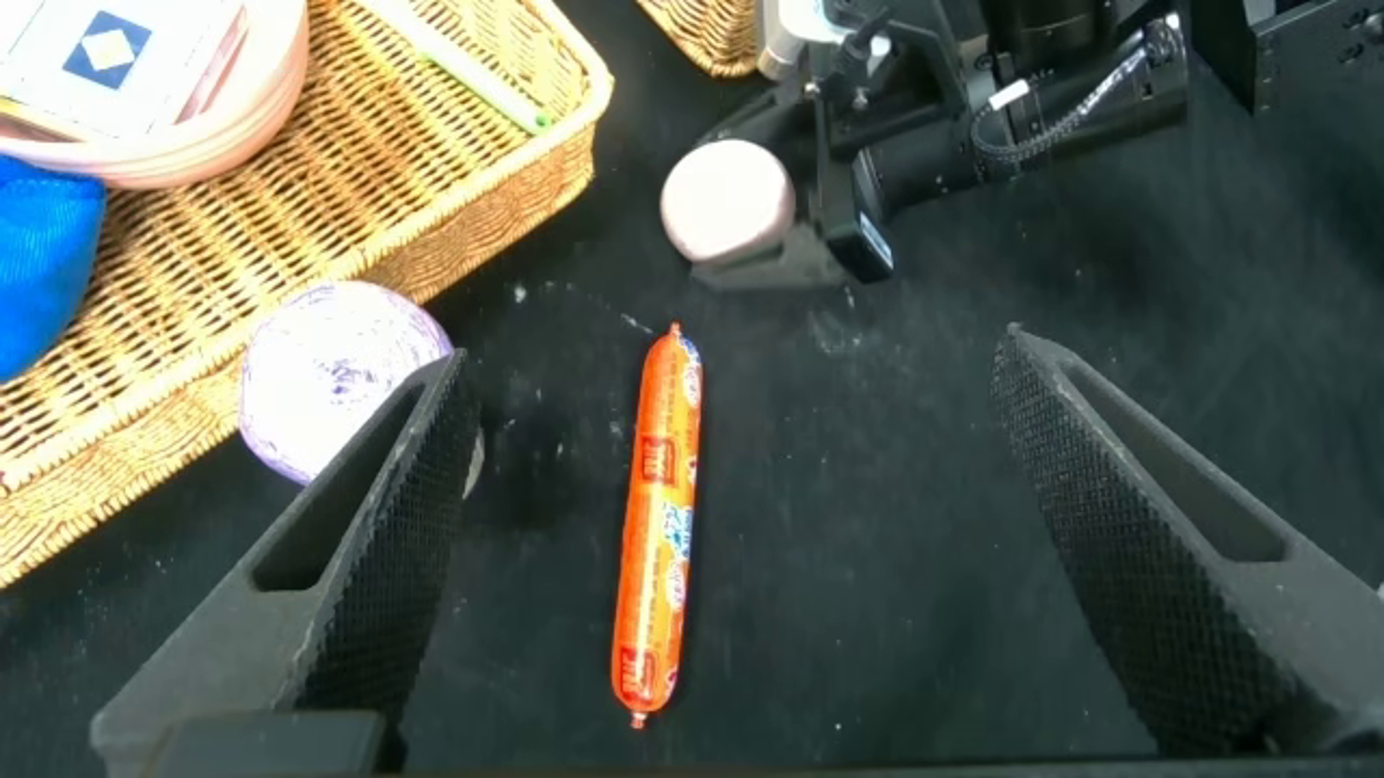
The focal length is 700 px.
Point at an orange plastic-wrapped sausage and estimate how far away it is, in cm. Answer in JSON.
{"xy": [651, 604], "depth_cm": 29.1}
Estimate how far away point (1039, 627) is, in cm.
35.4
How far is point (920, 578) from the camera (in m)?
0.348
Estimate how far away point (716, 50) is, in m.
0.396
